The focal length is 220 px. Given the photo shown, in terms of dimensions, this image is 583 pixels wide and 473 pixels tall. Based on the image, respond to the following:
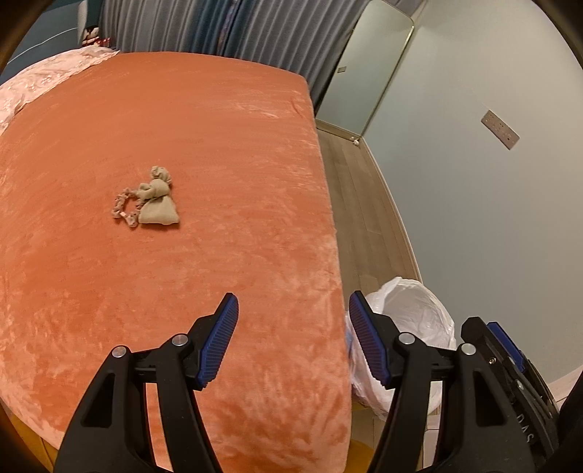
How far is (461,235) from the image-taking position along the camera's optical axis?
86.4 cm

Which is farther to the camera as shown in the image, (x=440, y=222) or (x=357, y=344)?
(x=440, y=222)

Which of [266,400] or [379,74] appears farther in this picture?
[379,74]

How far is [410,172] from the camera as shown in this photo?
4.213ft

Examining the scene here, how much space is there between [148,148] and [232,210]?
0.264 meters

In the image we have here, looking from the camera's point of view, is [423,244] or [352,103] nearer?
[423,244]

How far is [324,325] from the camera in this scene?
1.005 feet

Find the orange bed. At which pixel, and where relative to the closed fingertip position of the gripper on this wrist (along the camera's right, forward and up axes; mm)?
(182, 127), offset (-276, 340, 311)

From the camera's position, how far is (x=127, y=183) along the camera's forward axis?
326mm

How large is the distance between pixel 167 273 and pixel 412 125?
1664mm

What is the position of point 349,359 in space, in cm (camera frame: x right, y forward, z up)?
(8.6, 29.5, -18.6)

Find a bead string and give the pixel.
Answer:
[117, 209]

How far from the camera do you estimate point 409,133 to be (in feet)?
4.312

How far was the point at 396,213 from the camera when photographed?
136.4 cm

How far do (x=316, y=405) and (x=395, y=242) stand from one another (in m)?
1.225

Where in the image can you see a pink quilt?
[44, 80]

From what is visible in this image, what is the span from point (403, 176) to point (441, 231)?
20.60 inches

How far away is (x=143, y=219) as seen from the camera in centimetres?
28.5

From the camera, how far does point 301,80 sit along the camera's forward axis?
108.4 centimetres

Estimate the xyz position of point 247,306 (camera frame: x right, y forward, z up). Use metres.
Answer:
(-0.059, 0.285, -0.093)
